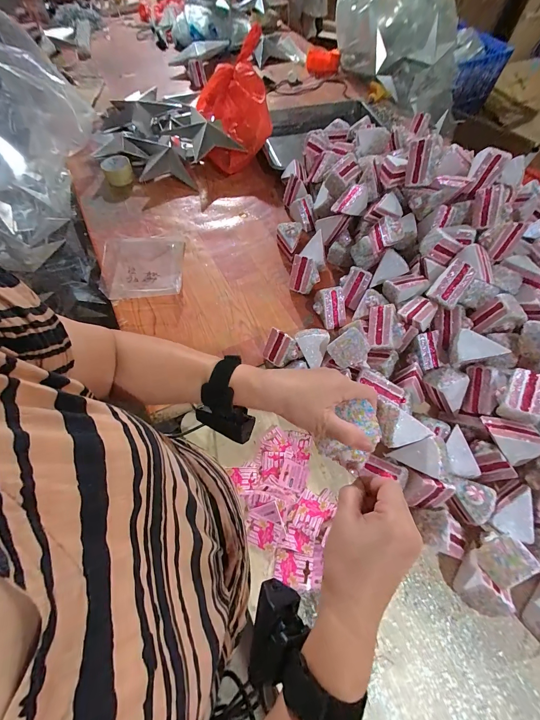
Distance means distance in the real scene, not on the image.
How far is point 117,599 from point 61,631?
37 mm

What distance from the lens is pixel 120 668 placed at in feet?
0.521

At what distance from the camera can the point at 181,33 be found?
132.6 cm

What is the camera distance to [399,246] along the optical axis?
69.9cm

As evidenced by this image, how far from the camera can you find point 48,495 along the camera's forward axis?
158mm

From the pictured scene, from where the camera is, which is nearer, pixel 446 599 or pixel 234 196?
pixel 446 599

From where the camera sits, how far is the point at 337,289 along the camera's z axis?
630 millimetres

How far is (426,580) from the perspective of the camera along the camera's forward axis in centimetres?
48.9

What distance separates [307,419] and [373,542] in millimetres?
115

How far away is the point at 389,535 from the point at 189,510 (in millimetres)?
168

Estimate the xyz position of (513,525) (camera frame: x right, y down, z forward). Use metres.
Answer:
(0.380, 0.257, 0.468)

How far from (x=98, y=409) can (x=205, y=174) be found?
0.964 m

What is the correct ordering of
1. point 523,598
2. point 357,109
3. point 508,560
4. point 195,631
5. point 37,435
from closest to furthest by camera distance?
point 37,435, point 195,631, point 508,560, point 523,598, point 357,109

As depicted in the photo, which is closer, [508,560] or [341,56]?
[508,560]

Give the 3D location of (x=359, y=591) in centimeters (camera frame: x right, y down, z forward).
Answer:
(6.9, 17.7, 23.2)

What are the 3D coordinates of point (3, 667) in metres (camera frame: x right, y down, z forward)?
(-0.105, 0.121, 0.121)

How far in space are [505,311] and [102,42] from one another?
6.776 feet

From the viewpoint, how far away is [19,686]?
0.123 metres

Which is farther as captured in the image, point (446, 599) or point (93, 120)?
point (93, 120)

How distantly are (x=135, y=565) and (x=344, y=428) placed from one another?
198 millimetres

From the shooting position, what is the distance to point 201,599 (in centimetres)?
24.3

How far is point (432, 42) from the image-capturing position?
1.056m

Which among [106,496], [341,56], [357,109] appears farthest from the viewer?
[341,56]
